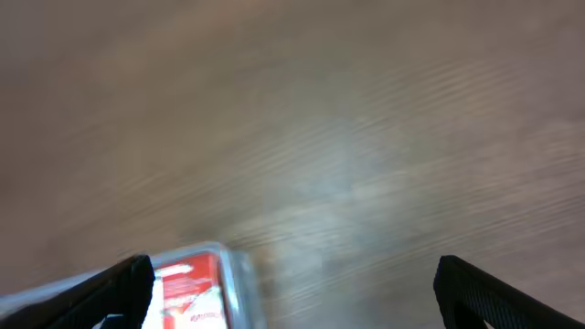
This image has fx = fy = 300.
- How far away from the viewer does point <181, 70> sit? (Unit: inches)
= 18.0
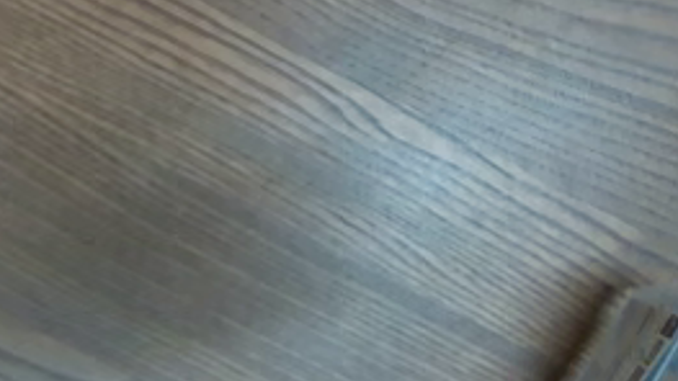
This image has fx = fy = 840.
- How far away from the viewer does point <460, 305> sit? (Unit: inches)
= 15.1
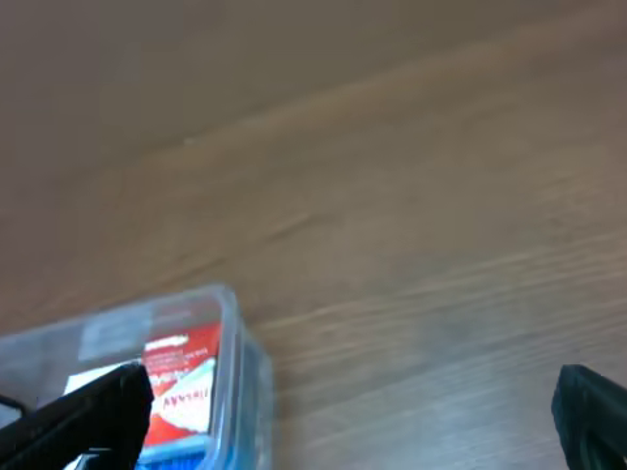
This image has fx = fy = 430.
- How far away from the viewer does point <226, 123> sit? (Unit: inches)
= 26.2
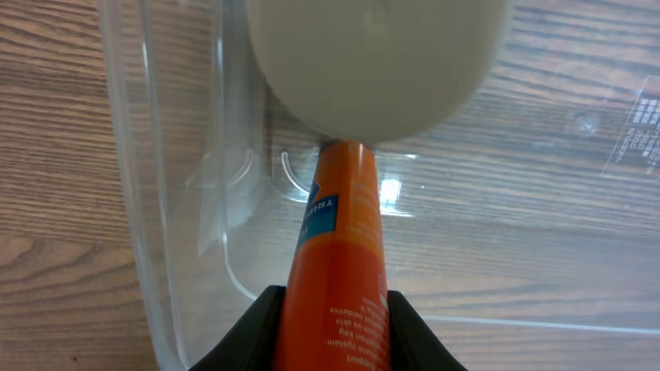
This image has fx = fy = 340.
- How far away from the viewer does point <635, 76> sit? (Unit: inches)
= 5.9
